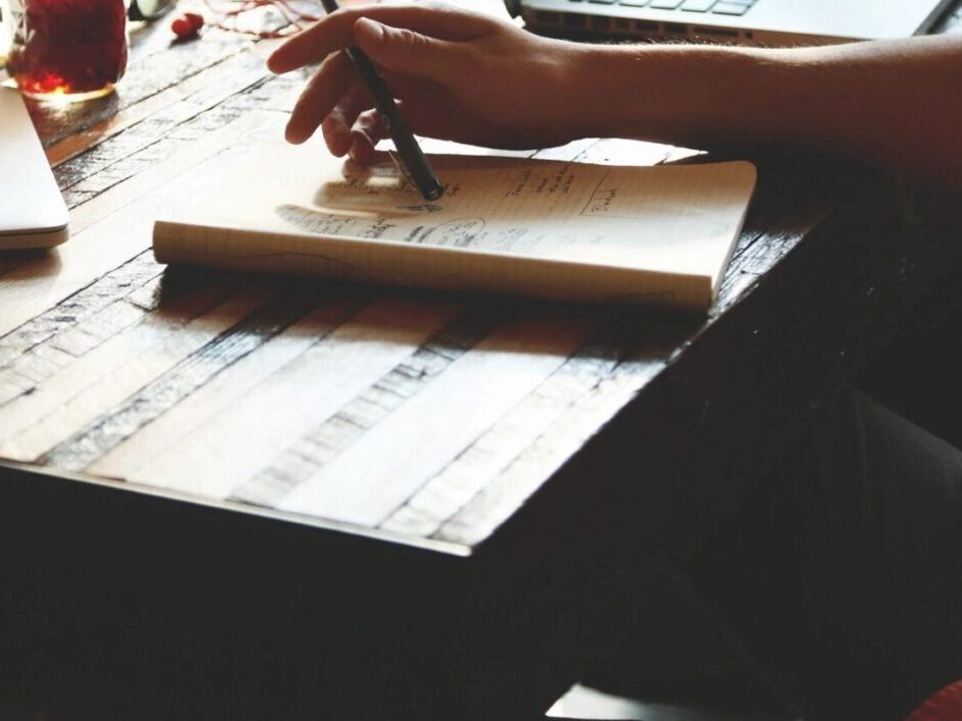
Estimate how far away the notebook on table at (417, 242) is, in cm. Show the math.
Edge pixels: (155, 223), (735, 250)
True size ~ 27.7 cm
Size in the image = sqrt((735 - 155)**2 + (250 - 223)**2) = 581 px
Focal length ~ 2830 px
Distance from the camera = focal length * true size / size in the image = 2830 * 27.7 / 581 = 134.9 cm
